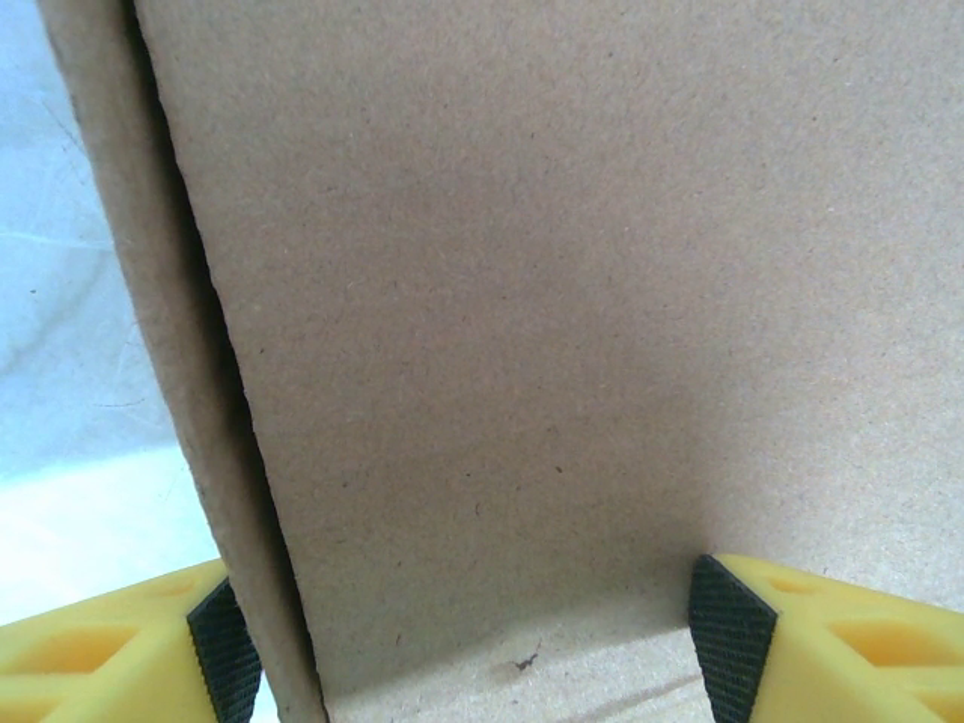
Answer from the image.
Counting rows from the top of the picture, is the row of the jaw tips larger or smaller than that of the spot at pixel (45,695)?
Smaller.
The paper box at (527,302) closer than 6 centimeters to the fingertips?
Yes.
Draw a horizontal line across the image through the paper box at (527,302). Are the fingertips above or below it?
Below.
